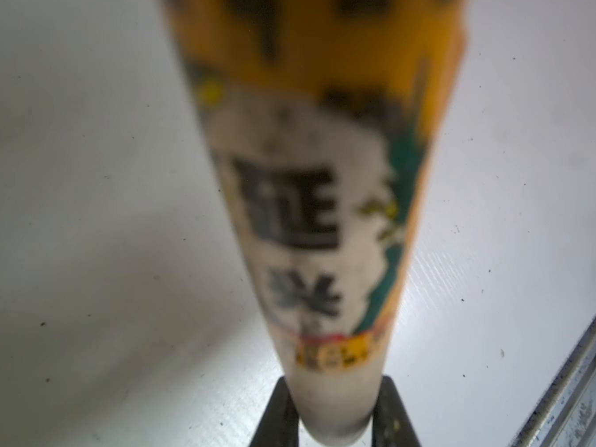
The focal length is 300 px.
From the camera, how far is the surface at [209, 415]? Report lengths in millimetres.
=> 147
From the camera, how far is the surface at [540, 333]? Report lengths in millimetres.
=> 198
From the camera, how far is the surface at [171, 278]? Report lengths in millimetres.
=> 148
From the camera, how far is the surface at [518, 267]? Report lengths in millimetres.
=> 198
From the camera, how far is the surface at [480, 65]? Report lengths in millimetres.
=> 204
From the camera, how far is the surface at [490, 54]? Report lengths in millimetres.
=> 207
